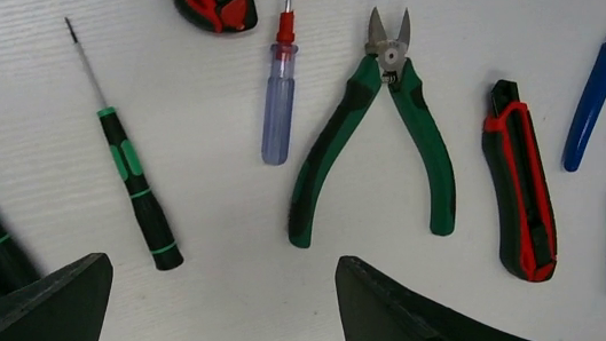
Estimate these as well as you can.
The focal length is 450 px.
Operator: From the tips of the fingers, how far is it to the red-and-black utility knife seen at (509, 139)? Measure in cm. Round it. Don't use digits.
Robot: Twenty-four centimetres
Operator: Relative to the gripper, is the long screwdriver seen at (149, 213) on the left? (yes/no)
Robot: Yes
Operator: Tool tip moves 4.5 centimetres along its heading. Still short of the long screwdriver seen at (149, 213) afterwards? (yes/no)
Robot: Yes
